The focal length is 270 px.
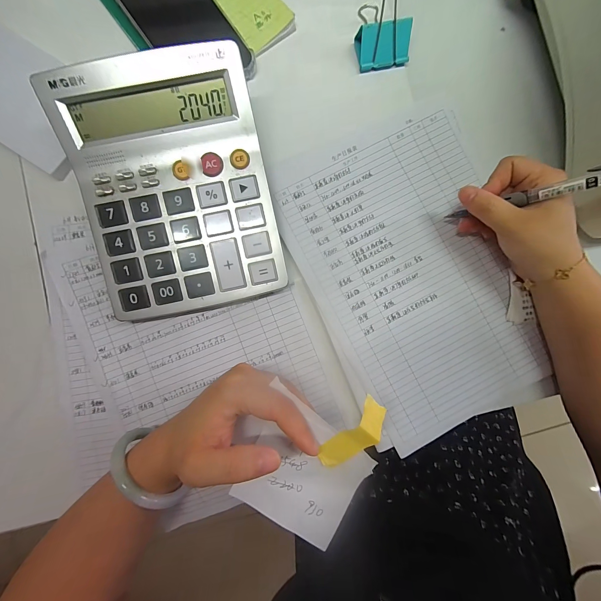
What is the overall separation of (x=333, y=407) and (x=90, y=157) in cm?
30.6

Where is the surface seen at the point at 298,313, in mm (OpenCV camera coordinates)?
(-2, 12, 261)

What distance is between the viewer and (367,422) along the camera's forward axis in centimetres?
17.9

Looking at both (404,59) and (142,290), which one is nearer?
(142,290)

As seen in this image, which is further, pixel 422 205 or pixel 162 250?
pixel 422 205

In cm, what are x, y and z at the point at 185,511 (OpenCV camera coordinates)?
(-10.9, 20.0, 25.3)

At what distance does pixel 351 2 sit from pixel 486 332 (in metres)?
0.366

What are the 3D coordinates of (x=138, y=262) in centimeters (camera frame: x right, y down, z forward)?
(-14.2, -3.3, 23.4)

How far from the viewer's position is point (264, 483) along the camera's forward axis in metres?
0.194

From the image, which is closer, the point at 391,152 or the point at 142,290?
the point at 142,290

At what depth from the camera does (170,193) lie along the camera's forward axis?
0.230 m

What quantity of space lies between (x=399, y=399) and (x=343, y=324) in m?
0.088

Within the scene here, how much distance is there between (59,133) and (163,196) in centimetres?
8.7

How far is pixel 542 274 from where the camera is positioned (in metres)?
0.220

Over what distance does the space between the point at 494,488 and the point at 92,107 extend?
602 millimetres

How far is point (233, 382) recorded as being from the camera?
0.572ft

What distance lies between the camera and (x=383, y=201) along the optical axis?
26.4 cm

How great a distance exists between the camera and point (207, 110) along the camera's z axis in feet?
0.729

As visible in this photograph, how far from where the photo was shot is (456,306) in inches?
10.34

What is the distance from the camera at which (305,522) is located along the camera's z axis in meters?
0.190

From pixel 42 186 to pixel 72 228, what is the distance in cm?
4.5
